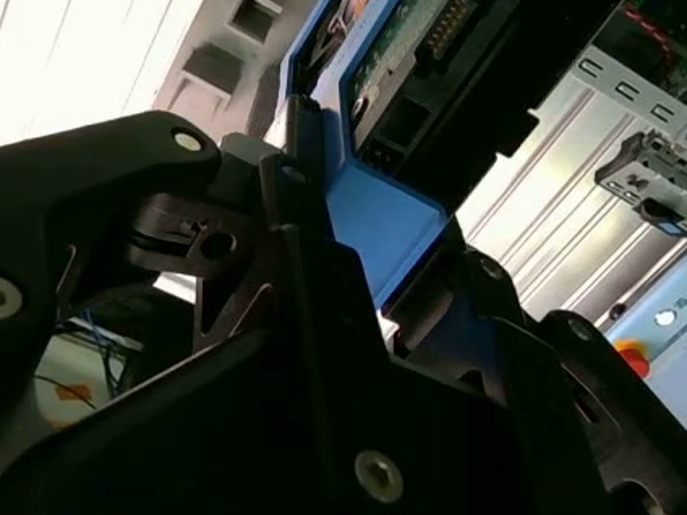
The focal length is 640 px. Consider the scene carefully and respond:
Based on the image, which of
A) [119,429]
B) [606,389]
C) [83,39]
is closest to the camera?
[119,429]

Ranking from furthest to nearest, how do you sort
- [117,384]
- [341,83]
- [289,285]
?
[117,384] > [341,83] > [289,285]

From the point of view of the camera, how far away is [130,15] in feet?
1.435

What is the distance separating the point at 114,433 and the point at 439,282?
8.2 cm

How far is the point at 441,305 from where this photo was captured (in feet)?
0.425

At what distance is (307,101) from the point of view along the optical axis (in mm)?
159

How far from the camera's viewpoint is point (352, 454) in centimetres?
7.0

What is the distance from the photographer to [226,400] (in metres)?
0.075

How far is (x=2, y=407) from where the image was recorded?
70 millimetres

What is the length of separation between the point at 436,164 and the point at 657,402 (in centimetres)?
6.0

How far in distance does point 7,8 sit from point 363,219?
42.2 centimetres

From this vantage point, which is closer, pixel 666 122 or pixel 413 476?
pixel 413 476

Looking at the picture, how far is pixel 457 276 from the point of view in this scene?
0.423 feet

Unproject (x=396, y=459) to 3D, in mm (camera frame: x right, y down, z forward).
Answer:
(6, 22, 73)

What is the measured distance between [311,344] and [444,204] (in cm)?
6.5

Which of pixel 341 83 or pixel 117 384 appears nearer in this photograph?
pixel 341 83

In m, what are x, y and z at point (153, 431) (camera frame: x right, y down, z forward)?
(-0.020, 0.018, 0.067)

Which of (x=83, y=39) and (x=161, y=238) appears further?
(x=83, y=39)

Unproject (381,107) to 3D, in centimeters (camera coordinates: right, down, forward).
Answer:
(0.8, -3.2, 13.4)

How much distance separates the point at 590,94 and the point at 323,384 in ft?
1.519

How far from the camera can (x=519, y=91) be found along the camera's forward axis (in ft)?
0.417

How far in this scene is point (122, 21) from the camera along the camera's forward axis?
44.0 cm

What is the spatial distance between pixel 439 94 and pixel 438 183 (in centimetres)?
1.9
